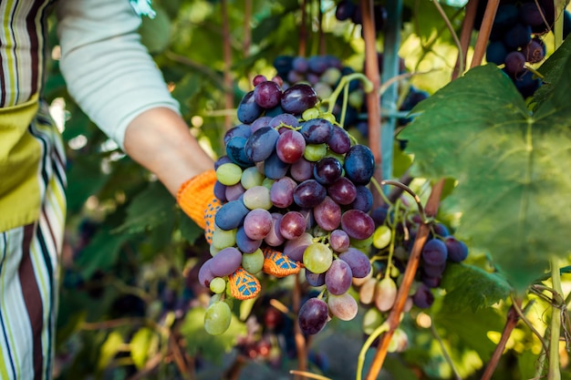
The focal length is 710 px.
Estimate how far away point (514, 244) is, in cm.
48.7
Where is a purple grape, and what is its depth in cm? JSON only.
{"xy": [359, 164], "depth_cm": 58.8}
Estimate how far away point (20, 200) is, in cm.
79.4
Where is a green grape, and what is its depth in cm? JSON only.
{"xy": [217, 318], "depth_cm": 58.8}
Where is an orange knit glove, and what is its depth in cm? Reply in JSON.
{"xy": [200, 200], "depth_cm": 75.4}
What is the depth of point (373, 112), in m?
0.796
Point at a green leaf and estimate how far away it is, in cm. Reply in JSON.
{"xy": [472, 288], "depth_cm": 70.0}
